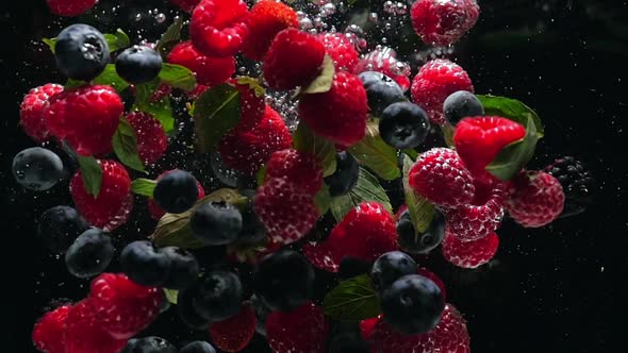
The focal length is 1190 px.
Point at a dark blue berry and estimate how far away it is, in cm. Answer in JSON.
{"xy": [413, 304], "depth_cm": 33.2}
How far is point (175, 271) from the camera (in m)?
0.33
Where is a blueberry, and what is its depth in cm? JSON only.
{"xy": [283, 280], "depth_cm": 34.0}
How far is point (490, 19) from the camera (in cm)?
44.9
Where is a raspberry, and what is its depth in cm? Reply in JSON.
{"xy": [85, 118], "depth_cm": 33.5}
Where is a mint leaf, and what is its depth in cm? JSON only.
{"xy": [215, 115], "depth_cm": 34.9}
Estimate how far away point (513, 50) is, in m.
0.45
